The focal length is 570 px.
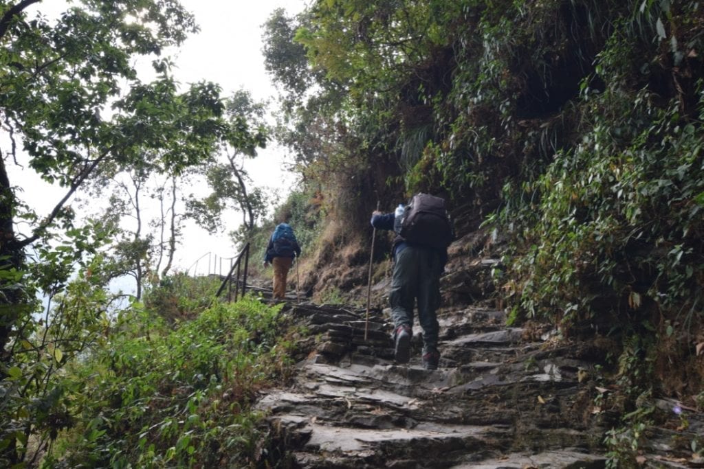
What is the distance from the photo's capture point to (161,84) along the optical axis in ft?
32.3

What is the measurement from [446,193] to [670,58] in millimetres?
4676

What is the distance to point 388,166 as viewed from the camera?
40.1 feet

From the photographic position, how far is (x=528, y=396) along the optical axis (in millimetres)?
5391

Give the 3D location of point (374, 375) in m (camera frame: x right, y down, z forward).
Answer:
(0.25, 1.60, 6.43)

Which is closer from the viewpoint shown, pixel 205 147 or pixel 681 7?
pixel 681 7

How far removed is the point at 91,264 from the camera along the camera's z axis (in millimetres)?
4906

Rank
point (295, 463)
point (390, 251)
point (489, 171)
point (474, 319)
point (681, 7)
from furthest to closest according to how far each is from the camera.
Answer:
1. point (390, 251)
2. point (489, 171)
3. point (474, 319)
4. point (681, 7)
5. point (295, 463)

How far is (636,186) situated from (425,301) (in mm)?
2459

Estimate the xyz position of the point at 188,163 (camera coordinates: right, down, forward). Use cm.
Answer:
(-307, -133, 1071)

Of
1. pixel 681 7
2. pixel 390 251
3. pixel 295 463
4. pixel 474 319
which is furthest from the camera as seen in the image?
pixel 390 251

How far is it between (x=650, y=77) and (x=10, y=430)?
6950 millimetres

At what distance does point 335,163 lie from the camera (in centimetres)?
1277

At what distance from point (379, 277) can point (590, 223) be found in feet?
18.6

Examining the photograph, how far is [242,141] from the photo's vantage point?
10.5 meters

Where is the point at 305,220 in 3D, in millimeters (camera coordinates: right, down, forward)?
(-1512, -448, 18562)

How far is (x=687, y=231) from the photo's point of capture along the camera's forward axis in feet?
16.0

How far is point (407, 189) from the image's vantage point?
1059 centimetres

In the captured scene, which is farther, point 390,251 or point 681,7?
point 390,251

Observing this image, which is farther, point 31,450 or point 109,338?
point 31,450

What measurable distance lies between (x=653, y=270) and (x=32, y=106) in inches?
357

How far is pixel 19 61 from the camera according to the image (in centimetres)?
962

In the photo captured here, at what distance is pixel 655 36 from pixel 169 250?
2094cm
